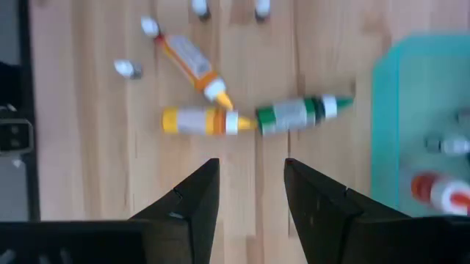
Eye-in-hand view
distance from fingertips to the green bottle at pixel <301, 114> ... 19 centimeters.
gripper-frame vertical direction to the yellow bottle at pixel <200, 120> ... Down.
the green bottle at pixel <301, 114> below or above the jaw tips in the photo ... Above.
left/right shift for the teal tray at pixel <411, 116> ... Right: 21 centimeters.
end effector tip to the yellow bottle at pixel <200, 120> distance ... 19 centimeters.
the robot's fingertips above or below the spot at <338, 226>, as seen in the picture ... Above.
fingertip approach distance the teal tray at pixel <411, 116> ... 19 centimeters.
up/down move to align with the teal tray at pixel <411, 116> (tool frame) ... Down: 3 centimeters.
